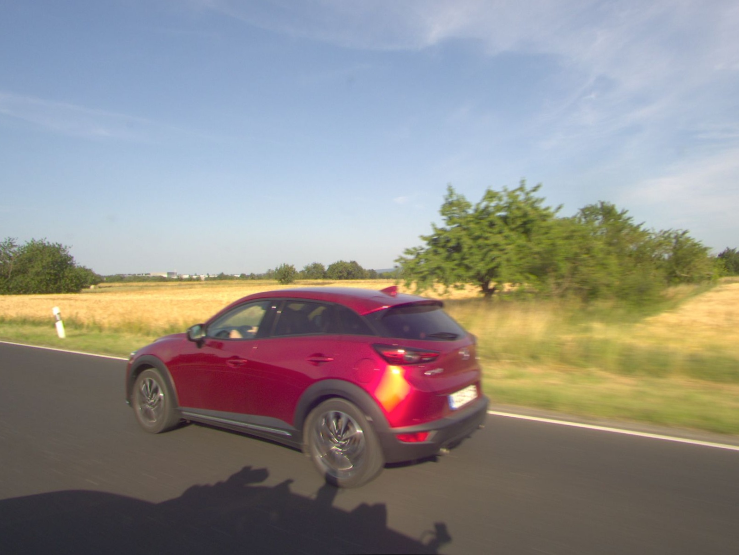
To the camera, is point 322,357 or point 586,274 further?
point 586,274

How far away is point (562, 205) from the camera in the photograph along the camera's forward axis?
20.0 meters

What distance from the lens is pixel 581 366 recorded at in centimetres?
836

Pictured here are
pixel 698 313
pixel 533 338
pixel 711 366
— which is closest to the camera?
pixel 711 366

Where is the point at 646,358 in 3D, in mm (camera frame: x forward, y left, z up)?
(8203, -5173, -1450)

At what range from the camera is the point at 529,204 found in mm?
17535

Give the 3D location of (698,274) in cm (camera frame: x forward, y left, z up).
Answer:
(4251, -3195, 23)

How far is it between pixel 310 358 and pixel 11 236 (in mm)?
74660

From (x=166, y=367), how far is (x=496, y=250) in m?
14.4

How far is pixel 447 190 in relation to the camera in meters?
18.7

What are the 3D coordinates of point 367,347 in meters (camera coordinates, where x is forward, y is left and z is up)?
(3.41, 0.01, -0.50)

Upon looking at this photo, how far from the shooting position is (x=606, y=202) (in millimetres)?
33596

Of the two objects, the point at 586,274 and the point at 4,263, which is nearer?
the point at 586,274

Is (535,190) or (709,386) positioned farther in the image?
(535,190)

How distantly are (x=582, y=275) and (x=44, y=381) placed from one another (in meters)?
15.8

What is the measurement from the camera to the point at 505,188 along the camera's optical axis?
18449 mm

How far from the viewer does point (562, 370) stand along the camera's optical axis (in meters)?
8.47

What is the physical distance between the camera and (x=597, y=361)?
8416 mm

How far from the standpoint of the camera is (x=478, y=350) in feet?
10.4

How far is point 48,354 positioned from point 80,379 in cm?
412

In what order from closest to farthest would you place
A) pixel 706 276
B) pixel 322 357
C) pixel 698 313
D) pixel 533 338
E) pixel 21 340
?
1. pixel 322 357
2. pixel 533 338
3. pixel 21 340
4. pixel 698 313
5. pixel 706 276

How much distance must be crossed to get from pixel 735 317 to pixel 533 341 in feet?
28.4

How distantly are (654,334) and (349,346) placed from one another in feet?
32.7
